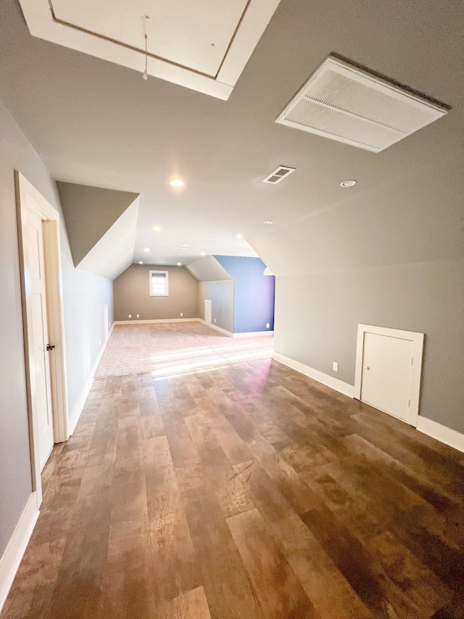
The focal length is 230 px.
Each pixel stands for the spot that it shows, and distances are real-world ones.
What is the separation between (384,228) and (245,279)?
508cm

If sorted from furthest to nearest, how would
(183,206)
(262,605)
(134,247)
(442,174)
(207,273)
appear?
(207,273) → (134,247) → (183,206) → (442,174) → (262,605)

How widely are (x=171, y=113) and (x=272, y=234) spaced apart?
2829 mm

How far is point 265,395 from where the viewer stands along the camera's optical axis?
3381mm

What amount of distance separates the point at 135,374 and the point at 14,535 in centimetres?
297

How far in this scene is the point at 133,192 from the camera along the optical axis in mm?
2570

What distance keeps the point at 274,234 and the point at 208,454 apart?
10.8ft

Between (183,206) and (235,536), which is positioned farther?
(183,206)

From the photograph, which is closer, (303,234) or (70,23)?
(70,23)

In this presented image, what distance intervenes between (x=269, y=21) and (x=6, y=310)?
178 cm

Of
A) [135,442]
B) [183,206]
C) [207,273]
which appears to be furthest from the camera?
[207,273]

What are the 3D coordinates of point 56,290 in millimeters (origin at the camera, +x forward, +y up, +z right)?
(2191, 176, -1634)

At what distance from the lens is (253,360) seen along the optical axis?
16.7ft

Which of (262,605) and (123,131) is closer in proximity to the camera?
(262,605)

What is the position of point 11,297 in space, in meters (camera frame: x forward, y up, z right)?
(1.33, 0.07, -1.25)

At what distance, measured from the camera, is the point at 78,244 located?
2760 mm

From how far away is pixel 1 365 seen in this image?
121 cm

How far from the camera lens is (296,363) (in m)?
4.49

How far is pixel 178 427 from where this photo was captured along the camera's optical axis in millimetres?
2561

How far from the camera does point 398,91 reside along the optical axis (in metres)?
1.17

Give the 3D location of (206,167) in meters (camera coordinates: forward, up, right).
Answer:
(1.99, 1.20, -0.22)

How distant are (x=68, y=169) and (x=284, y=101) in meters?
1.92

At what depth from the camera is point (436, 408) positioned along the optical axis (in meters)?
2.45
